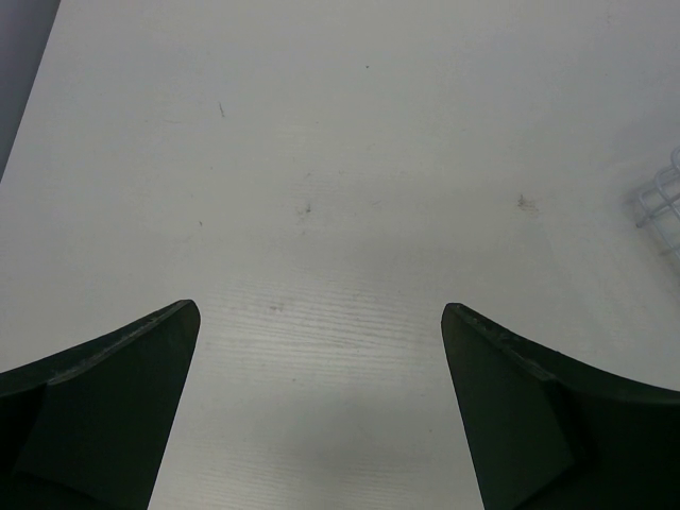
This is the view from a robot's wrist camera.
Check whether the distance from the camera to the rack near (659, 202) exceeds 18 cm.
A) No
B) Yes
B) Yes
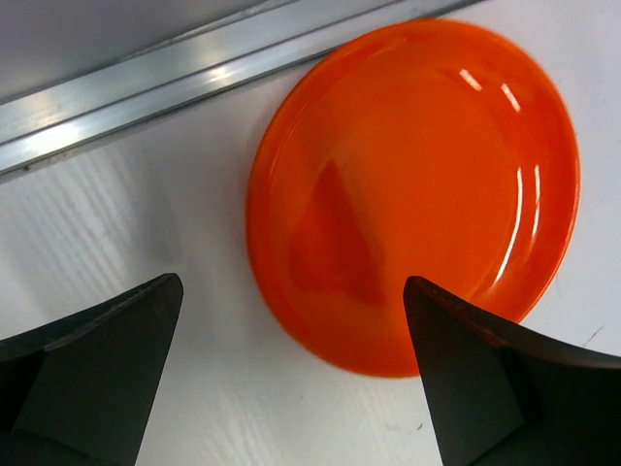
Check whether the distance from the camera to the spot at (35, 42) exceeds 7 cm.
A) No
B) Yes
B) Yes
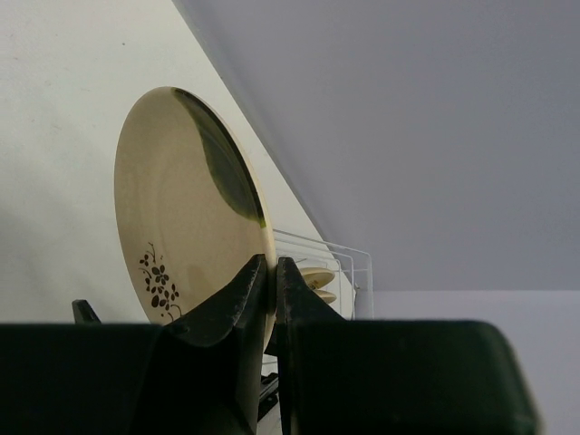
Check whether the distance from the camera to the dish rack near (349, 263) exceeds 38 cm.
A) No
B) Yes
B) Yes
